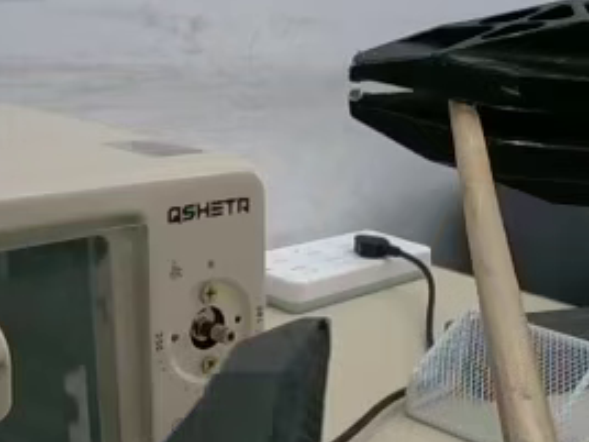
range offset the surface at (256, 1) behind the surface at (154, 313): 49.9 cm
the surface at (383, 440) distance from the surface at (256, 1): 42.5 cm
range to the surface at (150, 289): 27.2 cm
